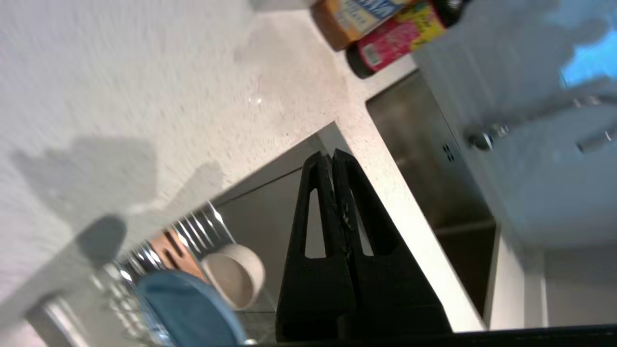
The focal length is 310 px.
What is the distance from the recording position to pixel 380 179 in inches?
18.71

